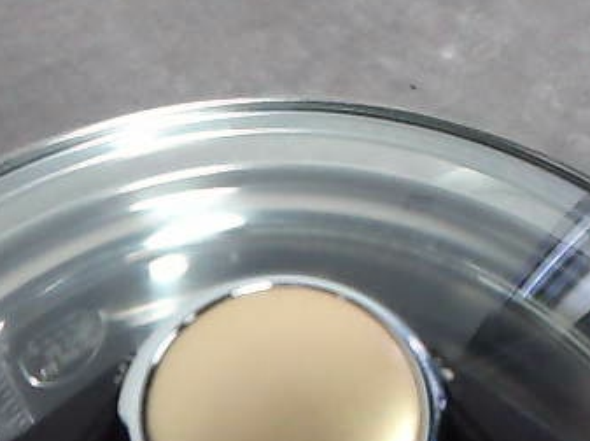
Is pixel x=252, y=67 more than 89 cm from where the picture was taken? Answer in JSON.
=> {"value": false}
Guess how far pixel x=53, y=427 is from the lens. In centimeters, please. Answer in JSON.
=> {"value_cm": 10.2}
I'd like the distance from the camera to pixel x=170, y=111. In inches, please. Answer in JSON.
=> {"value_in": 7.7}
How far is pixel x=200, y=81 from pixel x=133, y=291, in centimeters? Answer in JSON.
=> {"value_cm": 31.4}
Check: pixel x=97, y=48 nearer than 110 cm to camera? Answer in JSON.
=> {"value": true}
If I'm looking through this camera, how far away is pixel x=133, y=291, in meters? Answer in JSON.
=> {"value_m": 0.182}
